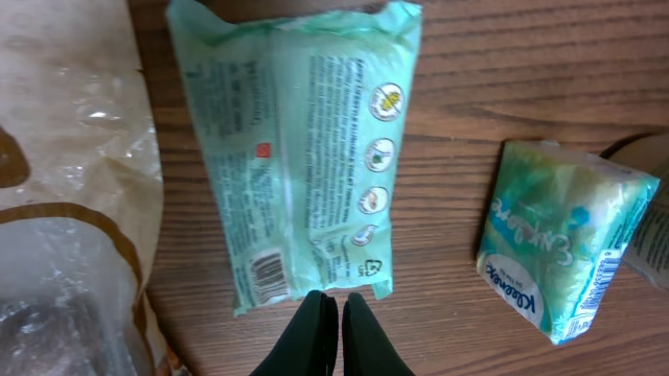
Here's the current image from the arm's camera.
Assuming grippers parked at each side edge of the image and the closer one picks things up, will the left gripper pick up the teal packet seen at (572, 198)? no
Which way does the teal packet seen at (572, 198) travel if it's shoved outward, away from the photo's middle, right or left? right
